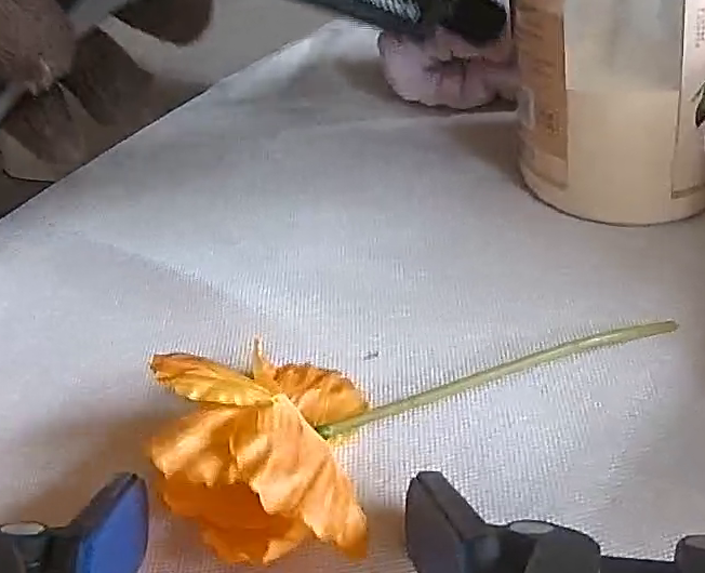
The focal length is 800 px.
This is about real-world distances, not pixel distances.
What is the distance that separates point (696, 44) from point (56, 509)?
209 millimetres

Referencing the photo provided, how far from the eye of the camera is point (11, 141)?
234 millimetres

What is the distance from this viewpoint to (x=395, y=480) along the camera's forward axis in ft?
0.582

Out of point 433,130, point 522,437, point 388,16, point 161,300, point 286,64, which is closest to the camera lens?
point 522,437

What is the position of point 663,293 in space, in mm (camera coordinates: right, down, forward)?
(87, 2, 215)

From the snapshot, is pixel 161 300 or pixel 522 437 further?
pixel 161 300

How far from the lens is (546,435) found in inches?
7.18

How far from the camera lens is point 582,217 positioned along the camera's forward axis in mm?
247

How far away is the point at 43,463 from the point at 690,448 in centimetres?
15.9

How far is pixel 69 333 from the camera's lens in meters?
0.234

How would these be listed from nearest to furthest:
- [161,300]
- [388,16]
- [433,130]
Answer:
1. [388,16]
2. [161,300]
3. [433,130]

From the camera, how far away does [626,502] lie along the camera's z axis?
0.537 feet

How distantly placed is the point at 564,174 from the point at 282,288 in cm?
9.3

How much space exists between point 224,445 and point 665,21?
0.161 meters

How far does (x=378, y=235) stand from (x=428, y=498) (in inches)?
5.51

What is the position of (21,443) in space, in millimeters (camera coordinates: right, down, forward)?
(-88, 42, 199)

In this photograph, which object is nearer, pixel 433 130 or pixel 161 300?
pixel 161 300

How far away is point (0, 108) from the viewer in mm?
222

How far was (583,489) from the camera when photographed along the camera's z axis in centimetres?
16.9

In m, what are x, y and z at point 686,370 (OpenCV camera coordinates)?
(0.085, 0.021, 0.191)

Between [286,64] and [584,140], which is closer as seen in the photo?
[584,140]

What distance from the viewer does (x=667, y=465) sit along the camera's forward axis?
17.0 cm

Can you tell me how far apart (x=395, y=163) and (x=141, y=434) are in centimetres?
13.9
